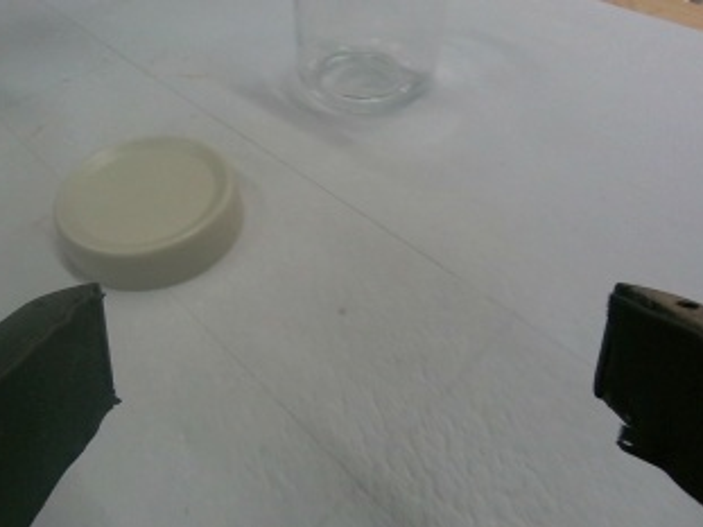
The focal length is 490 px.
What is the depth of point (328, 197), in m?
0.247
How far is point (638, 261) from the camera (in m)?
0.216
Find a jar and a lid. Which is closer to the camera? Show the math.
Jar: pixel (367, 53), depth ≈ 32.8 cm
Lid: pixel (145, 209), depth ≈ 21.7 cm
Depths: 21.7 < 32.8
Closer: lid
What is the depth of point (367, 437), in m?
0.170
